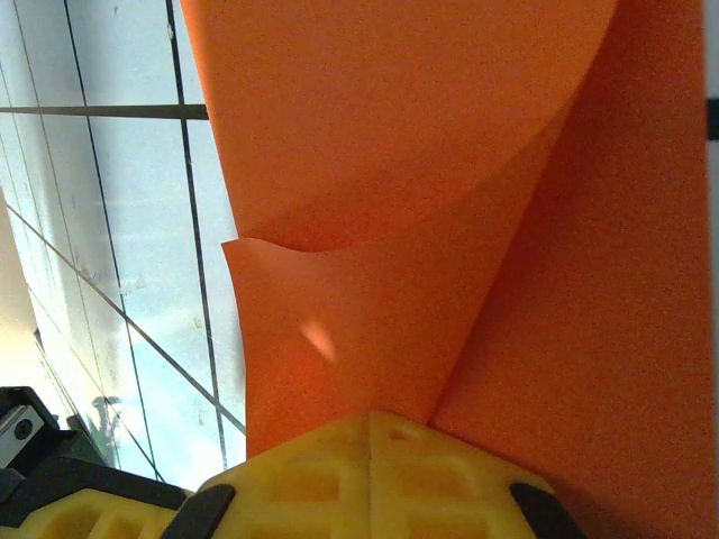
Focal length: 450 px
Is the spot at (171, 504) nearer than 9 inches to the camera or not? Reply YES or NO.
YES
Is the spot at (455, 121) nearer than 5 inches to the camera or not? Reply YES or NO.
YES
Is the spot at (562, 350) nearer than 3.3 inches to the camera or not? Reply YES or NO.
YES
